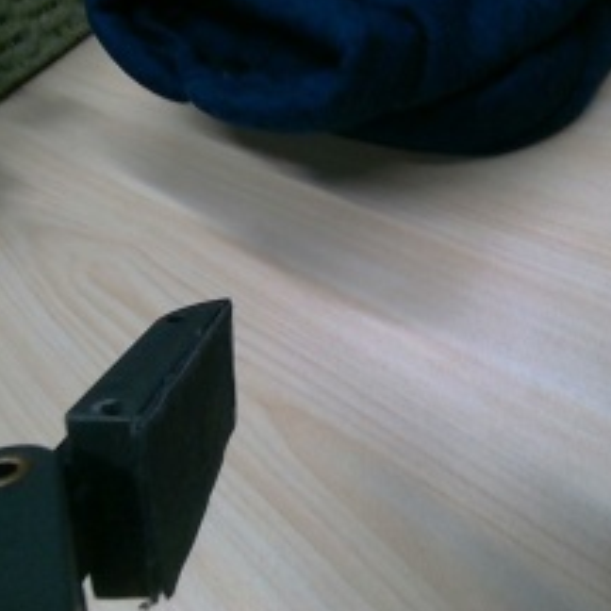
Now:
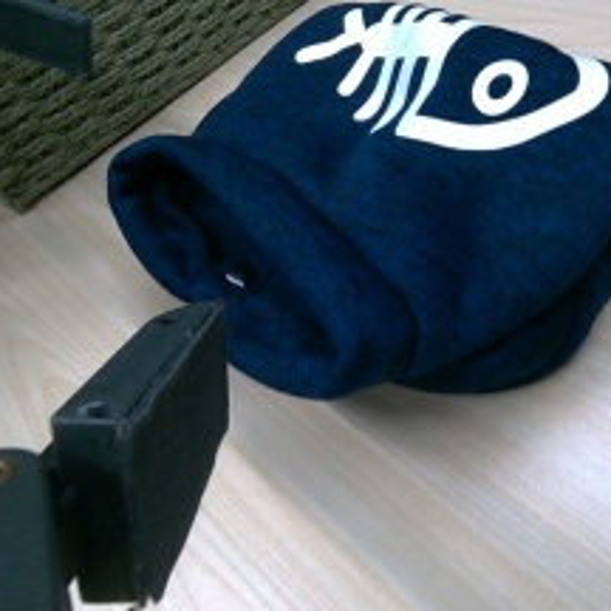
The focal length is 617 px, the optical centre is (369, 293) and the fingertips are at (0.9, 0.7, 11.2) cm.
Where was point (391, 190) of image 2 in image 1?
out of view
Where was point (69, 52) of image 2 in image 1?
out of view
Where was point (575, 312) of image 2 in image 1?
[586, 48]
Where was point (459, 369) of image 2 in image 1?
[472, 97]
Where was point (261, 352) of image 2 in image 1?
[261, 88]
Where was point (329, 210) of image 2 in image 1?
out of view
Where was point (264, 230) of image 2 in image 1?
out of view
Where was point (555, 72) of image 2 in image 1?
out of view
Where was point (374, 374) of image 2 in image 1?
[383, 79]
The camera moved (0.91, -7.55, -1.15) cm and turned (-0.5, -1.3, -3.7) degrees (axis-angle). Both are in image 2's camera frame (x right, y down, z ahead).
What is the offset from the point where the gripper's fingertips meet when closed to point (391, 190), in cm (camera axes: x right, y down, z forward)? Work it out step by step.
Same point in image 1: out of view, so can't triangulate
Estimated depth ≈ 19.5 cm
Right of the camera = (x - centre x) × depth / focal length = (391 - 369) × 19.5 / 617 = 0.7 cm
Down from the camera = (y - centre y) × depth / focal length = (190 - 293) × 19.5 / 617 = -3.3 cm
Offset = (right, down, depth) - fingertips = (0.7, -3.3, 19.5) - (0.9, 0.7, 11.2) = (-0.2, -4.0, 8.3) cm
Between the fingers? no
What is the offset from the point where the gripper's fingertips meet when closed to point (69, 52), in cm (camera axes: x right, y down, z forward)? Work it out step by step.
Same point in image 1: out of view, so can't triangulate
Estimated depth ≈ 24.8 cm
Right of the camera ≈ -12.2 cm
Down from the camera ≈ -9.8 cm
Offset = (right, down, depth) - fingertips = (-12.2, -9.8, 24.8) - (0.9, 0.7, 11.2) = (-13.1, -10.5, 13.6) cm
Between the fingers? no
